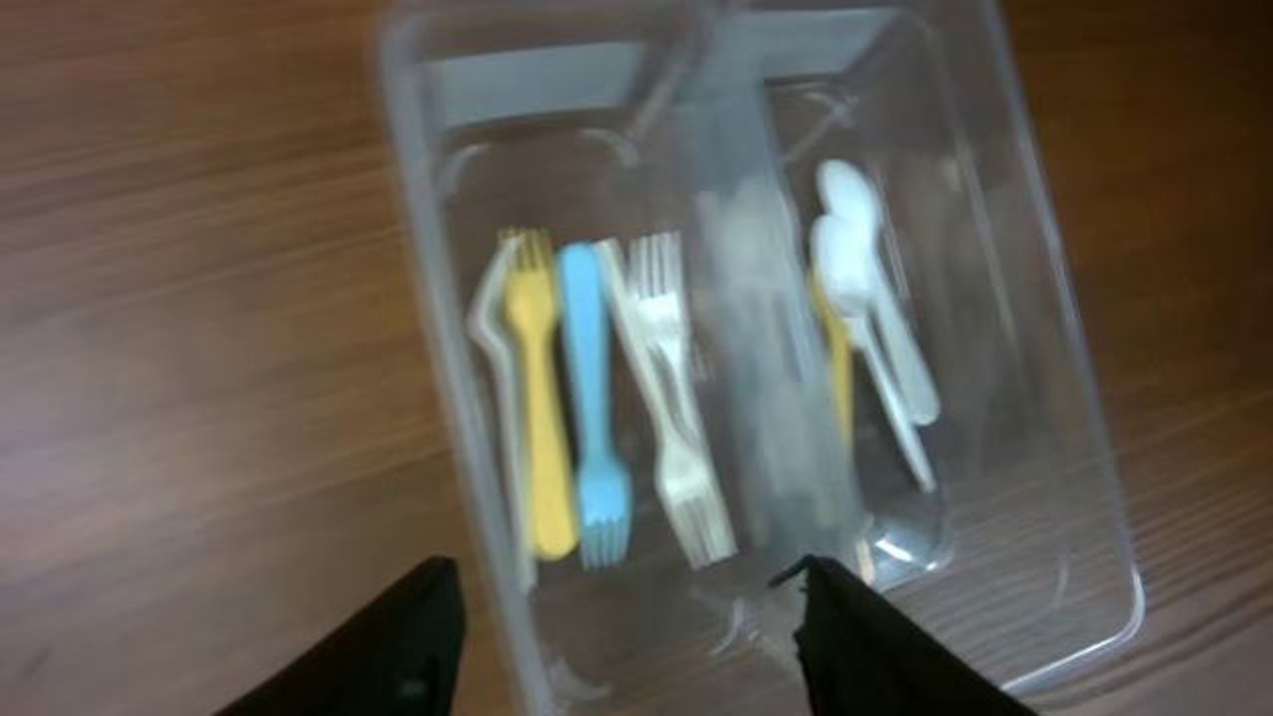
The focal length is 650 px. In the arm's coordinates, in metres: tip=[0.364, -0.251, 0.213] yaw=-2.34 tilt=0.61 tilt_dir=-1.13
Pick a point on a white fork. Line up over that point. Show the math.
White fork: pixel (687, 476)
Spot straight below the gripper: (523, 479)
Offset right in the image ≈ 0.084 m
Offset up in the image ≈ -0.001 m
Image right, in the arm's axes = (cos(yaw), sin(yaw)) = (cos(-2.34), sin(-2.34)) = (-0.696, -0.718)
Image up, in the arm's axes = (-sin(yaw), cos(yaw)) = (0.718, -0.696)
Move = offset right · image right + offset up · image up = 0.084 · (-0.696, -0.718) + (-0.001) · (0.718, -0.696) = (-0.059, -0.060) m
Goal = tip + move = (0.364, -0.251) + (-0.059, -0.060) = (0.305, -0.311) m
Distance to move = √((-0.059)² + (-0.060)²) = 0.084 m
Lined up already (within 0.02 m)? 0.084 ≥ 0.02, so no
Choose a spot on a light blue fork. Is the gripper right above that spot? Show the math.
Light blue fork: pixel (603, 480)
Spot straight below the gripper: (523, 479)
Offset right in the image ≈ 0.038 m
Offset up in the image ≈ -0.001 m
Image right, in the arm's axes = (cos(yaw), sin(yaw)) = (cos(-2.34), sin(-2.34)) = (-0.696, -0.718)
Image up, in the arm's axes = (-sin(yaw), cos(yaw)) = (0.718, -0.696)
Move = offset right · image right + offset up · image up = 0.038 · (-0.696, -0.718) + (-0.001) · (0.718, -0.696) = (-0.027, -0.027) m
Goal = tip + move = (0.364, -0.251) + (-0.027, -0.027) = (0.337, -0.278) m
Distance to move = √((-0.027)² + (-0.027)²) = 0.038 m
Lined up (within 0.02 m)? 0.038 ≥ 0.02, so no
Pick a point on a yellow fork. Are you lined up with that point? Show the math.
Yellow fork: pixel (532, 305)
Spot straight below the gripper: (523, 479)
Offset right in the image ≈ 0.001 m
Offset up in the image ≈ 0.082 m
Image right, in the arm's axes = (cos(yaw), sin(yaw)) = (cos(-2.34), sin(-2.34)) = (-0.696, -0.718)
Image up, in the arm's axes = (-sin(yaw), cos(yaw)) = (0.718, -0.696)
Move = offset right · image right + offset up · image up = 0.001 · (-0.696, -0.718) + 0.082 · (0.718, -0.696) = (0.058, -0.058) m
Goal = tip + move = (0.364, -0.251) + (0.058, -0.058) = (0.422, -0.309) m
Distance to move = √(0.058² + (-0.058)²) = 0.082 m
Lined up (within 0.02 m)? 0.082 ≥ 0.02, so no
